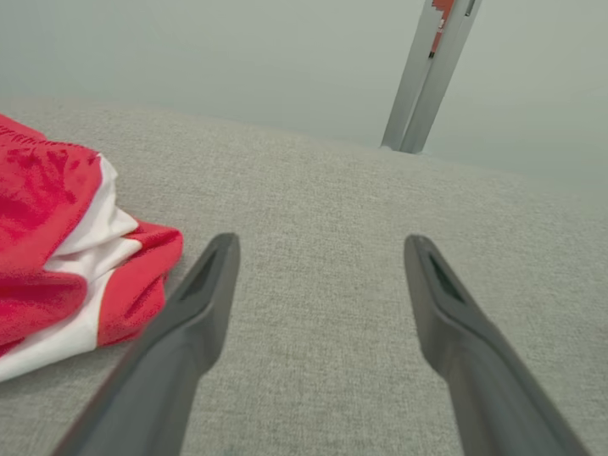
1. What's the range from the camera to the surface at (205,191) (cm)?
27.9 cm.
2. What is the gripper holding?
Nothing.
3. How far off is the surface at (418,47) from whoever took this picture (cm)?
62.6 cm.
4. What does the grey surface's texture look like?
Finely speckled, like woven fabric.
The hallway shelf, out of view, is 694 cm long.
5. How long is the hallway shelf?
The hallway shelf is 694 cm long.
6. What distance is the surface at (437,278) from the camera at (cm)?
8.9 cm.
7. What distance is the metal post at (437,44) from the camera at (cm)?
62.9 cm.
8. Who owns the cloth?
Can't tell from the photo.
